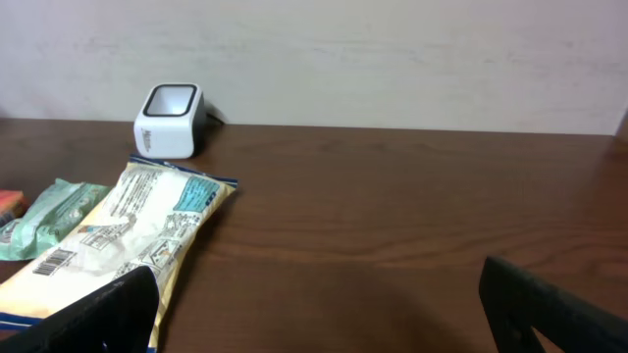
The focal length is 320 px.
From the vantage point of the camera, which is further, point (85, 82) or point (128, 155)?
point (85, 82)

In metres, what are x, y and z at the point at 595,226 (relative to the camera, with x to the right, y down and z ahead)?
(0.331, 0.059, 0.368)

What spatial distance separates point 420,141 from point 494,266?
49.6 cm

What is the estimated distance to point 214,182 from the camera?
368 millimetres

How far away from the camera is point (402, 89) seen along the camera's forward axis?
1.859 feet

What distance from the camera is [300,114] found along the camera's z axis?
59.9cm

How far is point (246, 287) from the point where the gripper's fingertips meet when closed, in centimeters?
21.5

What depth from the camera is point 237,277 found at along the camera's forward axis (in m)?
0.301

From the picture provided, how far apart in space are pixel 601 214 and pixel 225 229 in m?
0.456

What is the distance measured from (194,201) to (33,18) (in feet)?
1.611

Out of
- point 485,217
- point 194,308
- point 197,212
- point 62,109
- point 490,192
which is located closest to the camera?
point 194,308

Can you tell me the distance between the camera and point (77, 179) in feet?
1.447

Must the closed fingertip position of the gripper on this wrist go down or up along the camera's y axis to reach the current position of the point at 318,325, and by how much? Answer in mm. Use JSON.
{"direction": "down", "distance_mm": 88}

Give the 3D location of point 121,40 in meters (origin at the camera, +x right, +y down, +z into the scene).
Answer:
(-0.327, -0.232, 0.543)

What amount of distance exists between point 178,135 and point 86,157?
15.9 centimetres

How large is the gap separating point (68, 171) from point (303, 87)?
1.280 feet

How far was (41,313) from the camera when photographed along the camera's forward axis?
0.217 meters

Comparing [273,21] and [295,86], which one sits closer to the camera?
[273,21]

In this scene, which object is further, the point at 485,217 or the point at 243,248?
the point at 485,217

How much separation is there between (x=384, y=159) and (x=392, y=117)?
0.435 ft

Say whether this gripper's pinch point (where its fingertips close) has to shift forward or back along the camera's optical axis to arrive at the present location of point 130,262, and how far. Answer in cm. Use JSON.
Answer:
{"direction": "forward", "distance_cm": 16.5}

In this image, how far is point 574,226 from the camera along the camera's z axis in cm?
36.6

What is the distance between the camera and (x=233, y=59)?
1.808 feet

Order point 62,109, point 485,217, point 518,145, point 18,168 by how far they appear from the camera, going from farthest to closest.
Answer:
point 62,109 > point 518,145 > point 18,168 > point 485,217

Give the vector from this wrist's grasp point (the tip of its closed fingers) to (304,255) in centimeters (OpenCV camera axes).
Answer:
(-0.6, 4.7, 23.1)

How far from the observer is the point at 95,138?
0.554m

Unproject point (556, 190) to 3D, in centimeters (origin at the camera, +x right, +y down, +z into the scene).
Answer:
(33.6, 2.1, 43.2)
